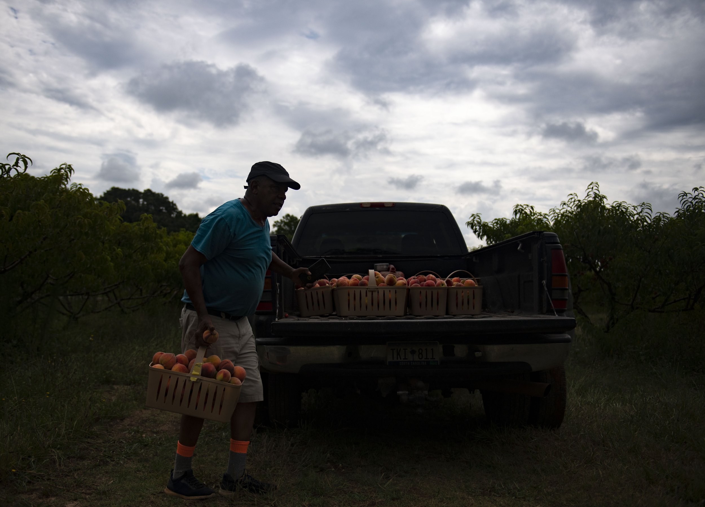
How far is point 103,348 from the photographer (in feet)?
24.2

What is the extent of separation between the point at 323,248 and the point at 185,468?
2.74 metres

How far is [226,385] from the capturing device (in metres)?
2.86

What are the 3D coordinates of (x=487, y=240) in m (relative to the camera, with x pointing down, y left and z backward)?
(-0.25, -2.58, -10.94)

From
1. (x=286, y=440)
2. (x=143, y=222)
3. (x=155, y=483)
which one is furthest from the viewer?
(x=143, y=222)

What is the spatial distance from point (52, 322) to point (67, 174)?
2.15 m

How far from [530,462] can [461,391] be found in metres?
2.58

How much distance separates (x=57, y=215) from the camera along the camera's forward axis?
581cm

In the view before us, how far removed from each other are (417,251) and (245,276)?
2670mm

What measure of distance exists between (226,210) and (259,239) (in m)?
0.25

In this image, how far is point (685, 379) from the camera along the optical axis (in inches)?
231

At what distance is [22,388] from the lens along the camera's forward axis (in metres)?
4.87

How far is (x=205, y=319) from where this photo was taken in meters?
3.00

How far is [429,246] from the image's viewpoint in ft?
18.3

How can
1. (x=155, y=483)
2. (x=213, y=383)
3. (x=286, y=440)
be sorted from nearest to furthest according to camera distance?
(x=213, y=383), (x=155, y=483), (x=286, y=440)

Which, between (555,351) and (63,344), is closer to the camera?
(555,351)

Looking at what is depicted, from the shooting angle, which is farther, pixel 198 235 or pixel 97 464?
pixel 97 464

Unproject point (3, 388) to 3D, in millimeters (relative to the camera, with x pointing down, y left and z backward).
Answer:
(1152, 2985, -4898)

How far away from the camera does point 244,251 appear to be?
3.19 meters

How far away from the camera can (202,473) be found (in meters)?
3.50

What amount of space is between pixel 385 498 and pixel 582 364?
494 cm

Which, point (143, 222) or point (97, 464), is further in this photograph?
point (143, 222)

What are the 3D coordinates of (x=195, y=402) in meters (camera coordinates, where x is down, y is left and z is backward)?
(0.74, 0.78, -2.85)
